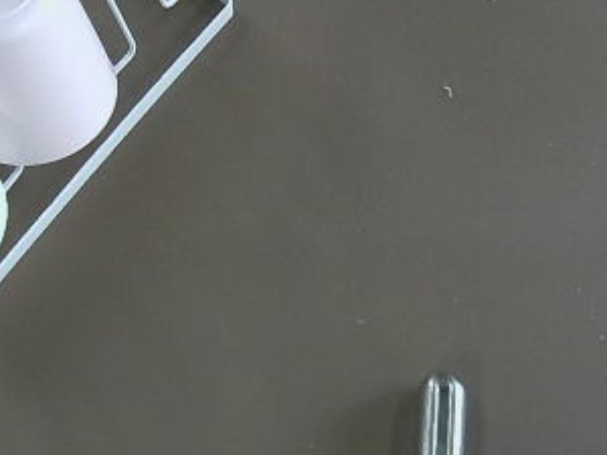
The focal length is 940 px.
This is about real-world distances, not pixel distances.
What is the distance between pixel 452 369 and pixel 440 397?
0.059 feet

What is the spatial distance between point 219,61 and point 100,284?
13.8 cm

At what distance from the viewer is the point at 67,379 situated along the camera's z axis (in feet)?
1.576

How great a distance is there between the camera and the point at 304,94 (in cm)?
51.8

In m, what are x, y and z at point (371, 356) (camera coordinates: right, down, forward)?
(0.035, 0.067, 0.485)

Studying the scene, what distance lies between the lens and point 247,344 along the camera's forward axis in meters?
0.486

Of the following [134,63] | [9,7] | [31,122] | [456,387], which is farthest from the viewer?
[134,63]

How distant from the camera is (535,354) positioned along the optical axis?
488 millimetres

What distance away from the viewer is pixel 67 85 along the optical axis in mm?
387

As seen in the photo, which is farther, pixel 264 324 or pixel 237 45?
pixel 237 45

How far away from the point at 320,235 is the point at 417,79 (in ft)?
0.343

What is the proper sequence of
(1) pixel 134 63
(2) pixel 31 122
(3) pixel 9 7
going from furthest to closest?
1. (1) pixel 134 63
2. (2) pixel 31 122
3. (3) pixel 9 7

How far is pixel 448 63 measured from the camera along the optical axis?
524 mm

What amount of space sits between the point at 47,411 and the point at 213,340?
0.292 feet

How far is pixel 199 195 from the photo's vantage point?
19.84 inches

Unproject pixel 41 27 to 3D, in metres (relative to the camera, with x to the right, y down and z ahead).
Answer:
(-0.100, -0.076, 0.358)

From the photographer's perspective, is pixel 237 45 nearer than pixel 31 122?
No

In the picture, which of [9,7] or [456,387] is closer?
[9,7]

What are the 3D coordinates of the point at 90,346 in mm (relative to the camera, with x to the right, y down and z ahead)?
(-109, 61, 484)

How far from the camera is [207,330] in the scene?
487 mm

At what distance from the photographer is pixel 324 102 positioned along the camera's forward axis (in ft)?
1.697

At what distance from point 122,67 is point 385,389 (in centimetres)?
22.2

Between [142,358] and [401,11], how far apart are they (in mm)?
239
